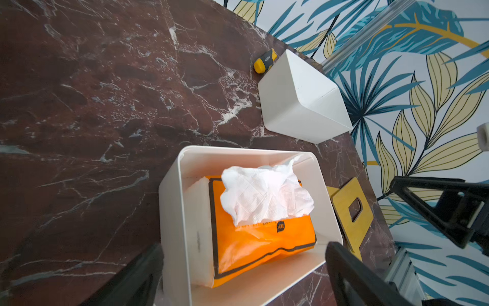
**Horizontally, does moving the gripper right lead away from the white tissue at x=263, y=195? (Y/N)**
N

**Considering only straight-line distance, is the orange pack more than 0.2 meters from the gripper's fingertips? (Y/N)**
N

**For the gripper to move toward the tissue box at x=258, y=285, is the correct image-space direction up or down?**
down

**Is the end effector positioned to the left of the tissue box at x=258, y=285? (Y/N)**
Y

